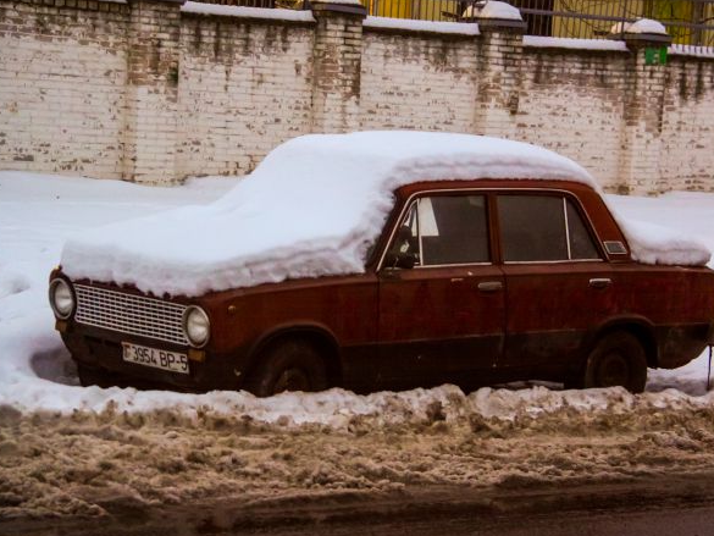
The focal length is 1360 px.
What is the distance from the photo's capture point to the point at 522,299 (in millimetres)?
8595

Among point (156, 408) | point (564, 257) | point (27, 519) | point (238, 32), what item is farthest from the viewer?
point (238, 32)

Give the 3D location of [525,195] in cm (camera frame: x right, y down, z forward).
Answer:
(109, -47, 878)

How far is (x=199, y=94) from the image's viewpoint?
1831 centimetres

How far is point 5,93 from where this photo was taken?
1689cm

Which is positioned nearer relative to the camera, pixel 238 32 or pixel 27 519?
pixel 27 519

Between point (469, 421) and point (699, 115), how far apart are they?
1564 cm

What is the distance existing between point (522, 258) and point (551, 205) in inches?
17.6

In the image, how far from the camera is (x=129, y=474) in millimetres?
6460

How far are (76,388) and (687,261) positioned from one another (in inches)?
169

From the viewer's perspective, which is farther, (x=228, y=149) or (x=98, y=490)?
(x=228, y=149)

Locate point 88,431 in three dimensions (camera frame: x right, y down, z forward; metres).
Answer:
(-1.40, 0.85, 7.10)

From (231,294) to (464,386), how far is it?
1.97m

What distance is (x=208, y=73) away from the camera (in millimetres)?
18308

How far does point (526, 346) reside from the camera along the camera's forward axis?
868cm

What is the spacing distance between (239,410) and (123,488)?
1318mm

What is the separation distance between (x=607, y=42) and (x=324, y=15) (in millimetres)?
5011

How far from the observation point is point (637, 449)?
7689 millimetres

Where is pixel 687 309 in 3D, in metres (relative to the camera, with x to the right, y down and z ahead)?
(2.29, 0.29, 9.36)

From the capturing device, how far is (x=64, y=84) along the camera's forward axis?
1728 centimetres

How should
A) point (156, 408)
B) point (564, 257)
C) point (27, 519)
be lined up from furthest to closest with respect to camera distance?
point (564, 257) > point (156, 408) > point (27, 519)

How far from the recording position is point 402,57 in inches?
779

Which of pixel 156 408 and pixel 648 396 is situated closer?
pixel 156 408
